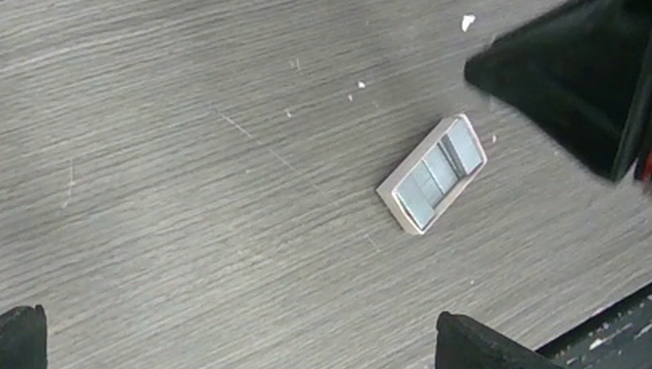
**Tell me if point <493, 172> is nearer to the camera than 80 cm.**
yes

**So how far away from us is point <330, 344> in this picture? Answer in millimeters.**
about 335 mm

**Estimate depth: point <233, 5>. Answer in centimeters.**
about 30.1 cm

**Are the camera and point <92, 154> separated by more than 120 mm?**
yes

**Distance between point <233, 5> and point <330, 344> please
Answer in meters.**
about 0.163 m

